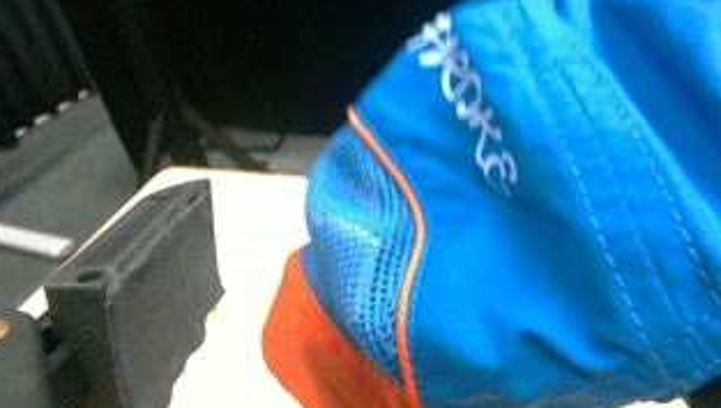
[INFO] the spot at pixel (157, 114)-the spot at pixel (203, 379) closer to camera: spot at pixel (203, 379)
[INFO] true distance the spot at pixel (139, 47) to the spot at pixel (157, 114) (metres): 0.22
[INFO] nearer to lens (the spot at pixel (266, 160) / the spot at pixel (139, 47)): spot at pixel (139, 47)
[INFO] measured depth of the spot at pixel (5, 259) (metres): 1.52
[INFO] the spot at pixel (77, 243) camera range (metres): 1.53
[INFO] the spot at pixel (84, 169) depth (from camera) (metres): 1.88
